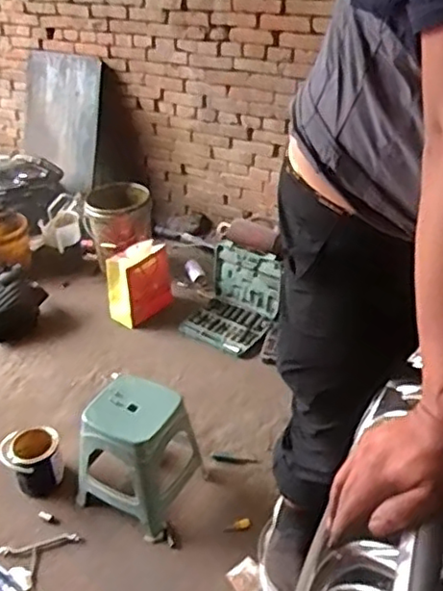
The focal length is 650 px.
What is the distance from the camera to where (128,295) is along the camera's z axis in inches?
106.19

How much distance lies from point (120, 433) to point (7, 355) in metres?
0.976

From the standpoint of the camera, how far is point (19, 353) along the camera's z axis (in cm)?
253.5

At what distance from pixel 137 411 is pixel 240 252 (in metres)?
1.066

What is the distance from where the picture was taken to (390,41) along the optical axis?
2.280 feet

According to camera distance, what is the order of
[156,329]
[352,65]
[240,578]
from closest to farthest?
[352,65]
[240,578]
[156,329]

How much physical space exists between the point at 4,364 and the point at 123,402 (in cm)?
85.7

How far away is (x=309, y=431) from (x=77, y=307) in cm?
187.9

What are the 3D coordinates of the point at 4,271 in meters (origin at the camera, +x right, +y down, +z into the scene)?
(-0.933, -0.100, 2.713)

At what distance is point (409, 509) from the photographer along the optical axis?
58.9 centimetres

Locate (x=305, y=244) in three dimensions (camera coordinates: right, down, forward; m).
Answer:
(0.118, -0.073, 0.943)

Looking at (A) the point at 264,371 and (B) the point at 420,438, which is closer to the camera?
(B) the point at 420,438

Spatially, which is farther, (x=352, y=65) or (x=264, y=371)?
(x=264, y=371)

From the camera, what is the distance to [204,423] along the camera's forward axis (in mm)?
2236

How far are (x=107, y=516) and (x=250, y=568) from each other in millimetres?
450

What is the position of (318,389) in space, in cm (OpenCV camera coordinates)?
(14.2, 13.8, 98.6)

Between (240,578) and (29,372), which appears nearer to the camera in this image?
(240,578)

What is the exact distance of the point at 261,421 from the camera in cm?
225.3

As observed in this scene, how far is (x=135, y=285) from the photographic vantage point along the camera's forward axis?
101.65 inches

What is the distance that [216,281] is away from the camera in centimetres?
284.5

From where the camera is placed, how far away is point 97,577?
69.20 inches

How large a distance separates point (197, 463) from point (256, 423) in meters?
0.314

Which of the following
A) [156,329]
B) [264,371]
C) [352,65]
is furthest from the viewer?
[156,329]
